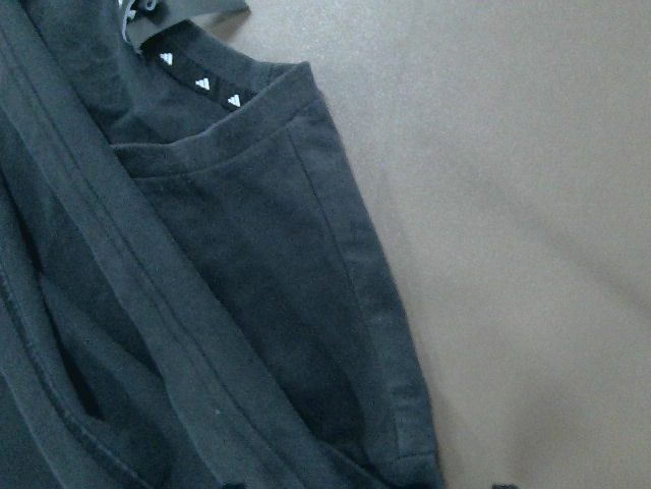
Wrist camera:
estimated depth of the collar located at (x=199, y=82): 204 mm.
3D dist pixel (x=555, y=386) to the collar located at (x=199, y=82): 181 mm.
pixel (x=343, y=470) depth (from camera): 157 mm.
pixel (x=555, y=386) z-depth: 153 mm.
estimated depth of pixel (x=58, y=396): 175 mm.
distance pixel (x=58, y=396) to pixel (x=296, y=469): 94 mm.
